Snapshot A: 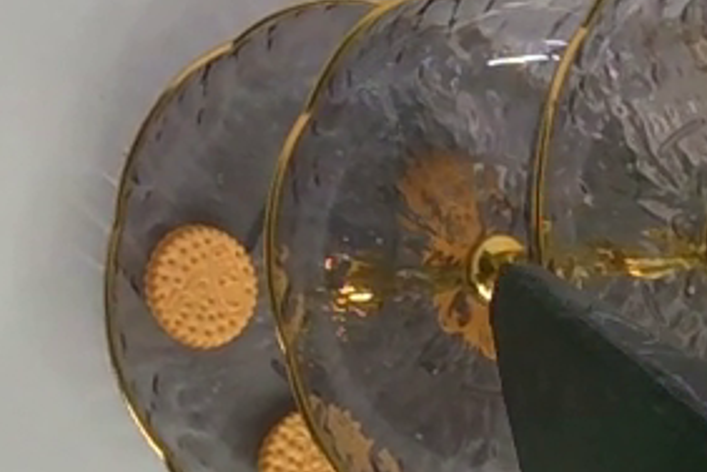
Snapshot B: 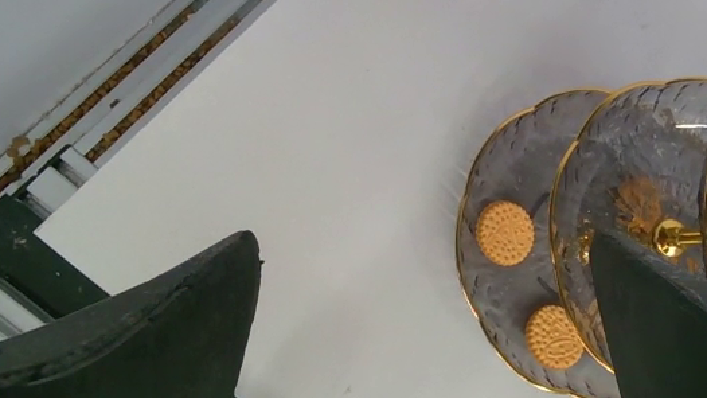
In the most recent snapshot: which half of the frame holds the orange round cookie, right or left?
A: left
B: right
B
